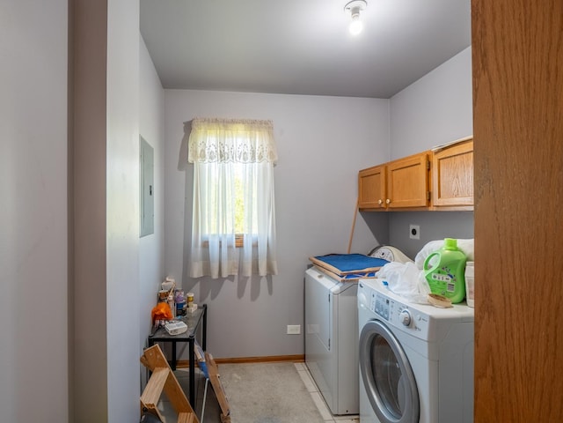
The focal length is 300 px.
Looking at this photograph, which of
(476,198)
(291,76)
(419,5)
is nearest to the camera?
(476,198)

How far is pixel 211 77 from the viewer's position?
2.54m

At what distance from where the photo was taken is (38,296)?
61 centimetres

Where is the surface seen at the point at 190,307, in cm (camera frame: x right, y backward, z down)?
(-77, -253, 81)

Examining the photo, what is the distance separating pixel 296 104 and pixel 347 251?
5.10ft

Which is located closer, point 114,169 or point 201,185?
point 114,169

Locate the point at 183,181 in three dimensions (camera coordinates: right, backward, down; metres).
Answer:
(-0.92, -2.79, -0.28)

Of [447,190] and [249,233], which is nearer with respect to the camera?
[447,190]

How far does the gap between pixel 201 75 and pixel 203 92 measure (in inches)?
12.7

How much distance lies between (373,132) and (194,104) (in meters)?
1.79

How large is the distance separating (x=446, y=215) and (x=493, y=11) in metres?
1.96

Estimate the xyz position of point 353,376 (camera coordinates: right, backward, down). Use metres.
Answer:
(0.50, -2.07, 1.15)

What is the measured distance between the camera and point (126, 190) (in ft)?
2.92

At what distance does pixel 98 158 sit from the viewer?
2.38ft

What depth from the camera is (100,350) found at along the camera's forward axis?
73 cm

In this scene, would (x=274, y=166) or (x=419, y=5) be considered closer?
(x=419, y=5)

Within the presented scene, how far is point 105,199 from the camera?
0.73 m

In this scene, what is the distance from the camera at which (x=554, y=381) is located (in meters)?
0.41

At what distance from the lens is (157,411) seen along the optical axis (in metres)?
1.29

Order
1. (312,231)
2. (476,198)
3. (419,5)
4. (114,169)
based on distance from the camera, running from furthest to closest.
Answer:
(312,231)
(419,5)
(114,169)
(476,198)

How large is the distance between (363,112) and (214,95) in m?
1.50

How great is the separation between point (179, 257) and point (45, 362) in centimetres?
220

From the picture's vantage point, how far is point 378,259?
261 centimetres
